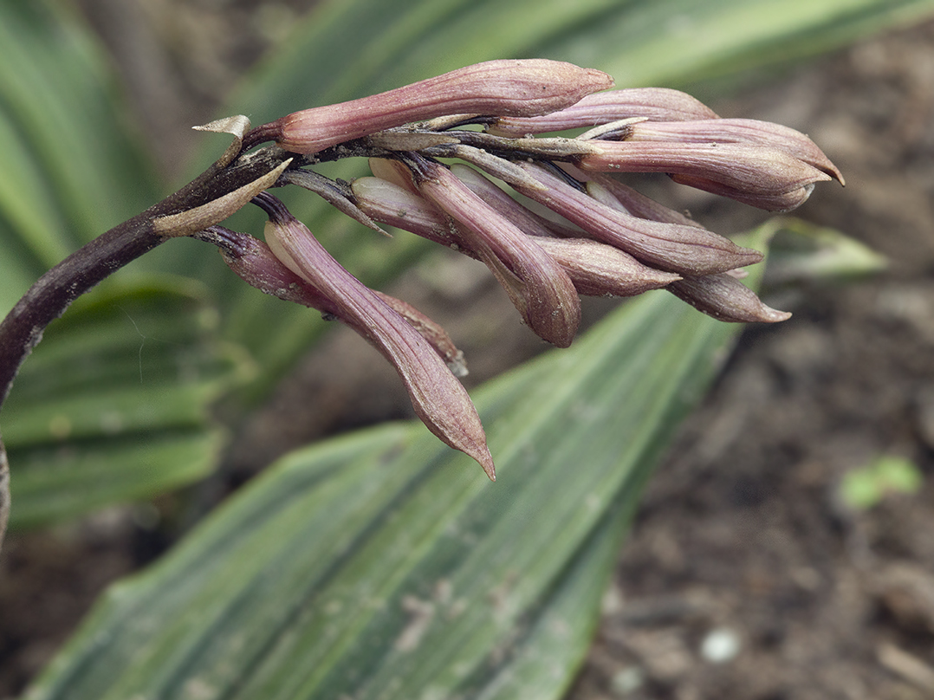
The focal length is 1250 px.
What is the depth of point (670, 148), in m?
0.11
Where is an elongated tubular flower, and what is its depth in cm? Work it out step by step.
Location: (444, 100)
Edges: (265, 134), (603, 74)
Span in pixels = √((603 - 265)² + (134 - 74)²) = 343 px
Real span ≈ 3.0 cm
Depth = focal length · real span / span in pixels = 1250 · 3.0 / 343 = 10.9 cm
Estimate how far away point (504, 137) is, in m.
0.11
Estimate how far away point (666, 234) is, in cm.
11.3
